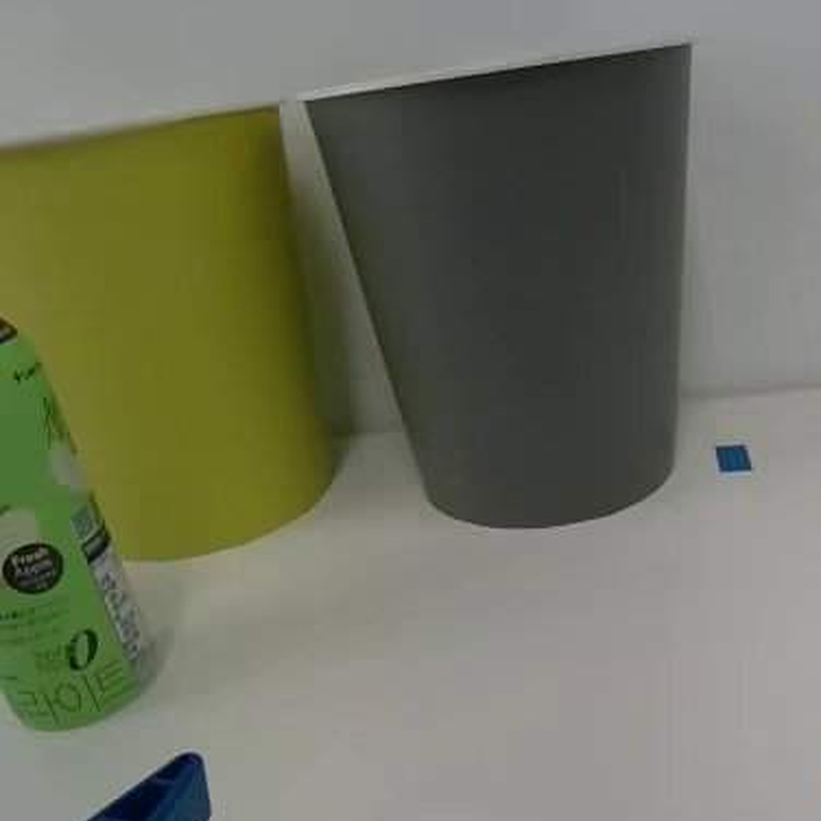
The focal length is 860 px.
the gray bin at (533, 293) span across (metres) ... 0.167
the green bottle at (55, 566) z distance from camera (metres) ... 0.336
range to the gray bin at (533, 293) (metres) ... 0.405
